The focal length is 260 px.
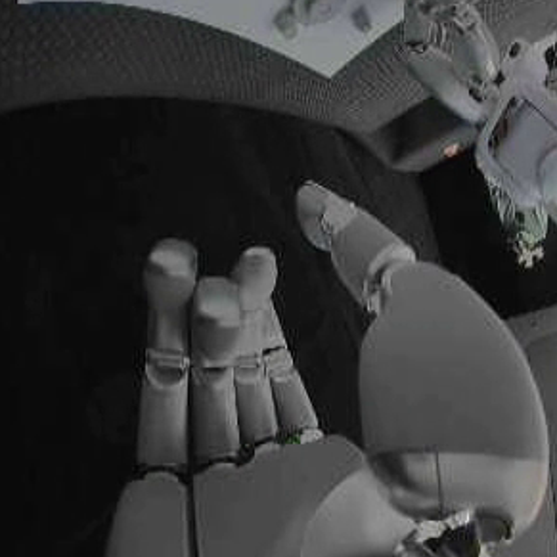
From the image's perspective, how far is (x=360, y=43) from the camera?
12.04 inches

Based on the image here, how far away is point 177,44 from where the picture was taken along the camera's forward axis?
0.209 metres

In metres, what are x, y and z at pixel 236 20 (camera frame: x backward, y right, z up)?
(-0.208, -0.049, 0.202)

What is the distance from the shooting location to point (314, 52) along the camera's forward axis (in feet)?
0.986

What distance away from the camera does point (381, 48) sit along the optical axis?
0.334 m

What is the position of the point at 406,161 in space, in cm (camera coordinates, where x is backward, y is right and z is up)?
(-145.5, 79.9, 61.1)

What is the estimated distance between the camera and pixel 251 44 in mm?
253

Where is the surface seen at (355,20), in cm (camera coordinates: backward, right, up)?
(-24.5, 8.1, 25.1)

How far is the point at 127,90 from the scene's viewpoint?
22.8 centimetres

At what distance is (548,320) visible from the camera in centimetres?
170.2

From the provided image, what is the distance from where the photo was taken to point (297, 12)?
209 millimetres

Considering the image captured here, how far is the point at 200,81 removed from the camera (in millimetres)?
275
